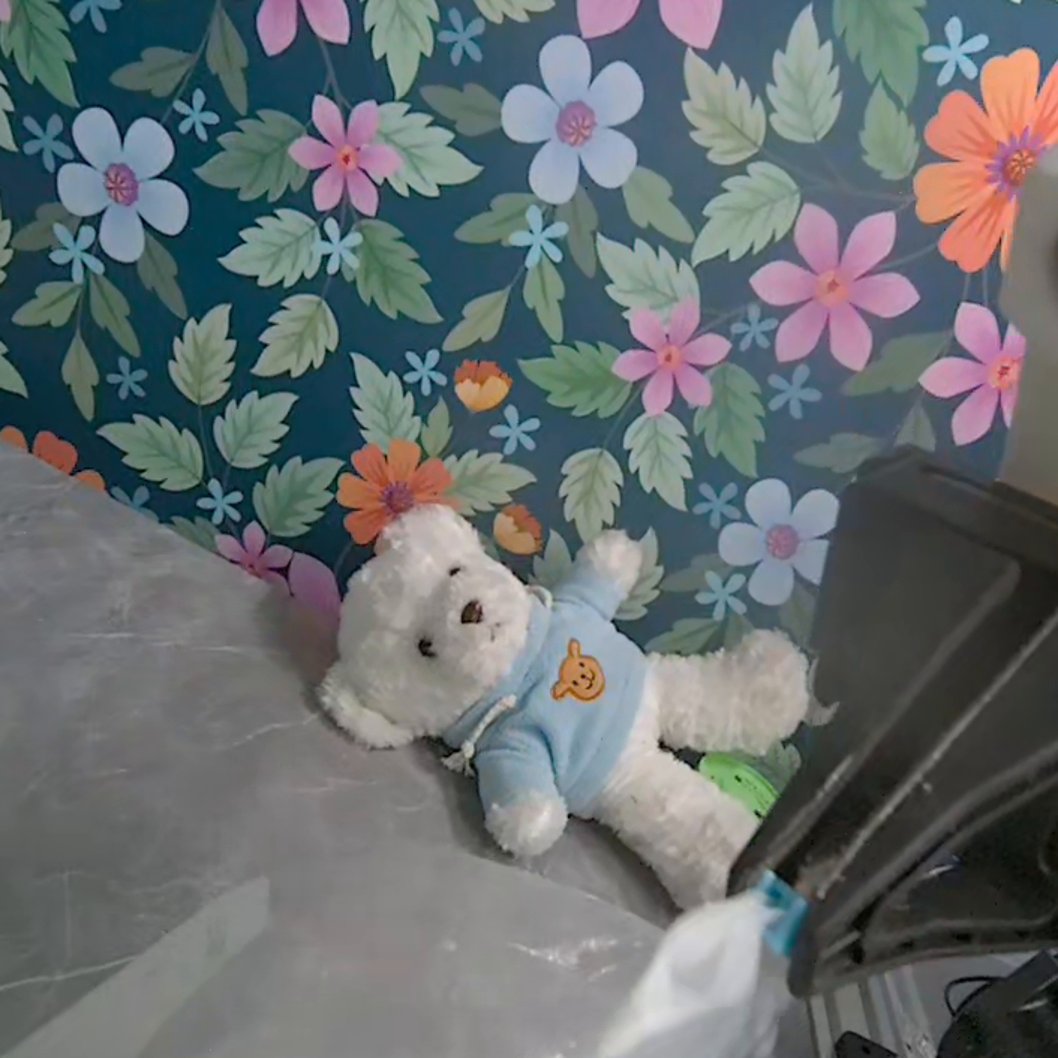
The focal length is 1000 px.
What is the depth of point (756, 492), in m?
0.714
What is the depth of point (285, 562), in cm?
76.8
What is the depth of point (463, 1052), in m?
0.466
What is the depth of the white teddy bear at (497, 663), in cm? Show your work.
Physical size ≈ 24.5 cm
Opposite edges: (344, 596), (689, 747)
Apparent size = √((689 − 344)² + (747 − 596)²) = 377 px
Depth = focal length × physical size ÷ apparent size = 1000 × 24.5 ÷ 377 = 65.0 cm
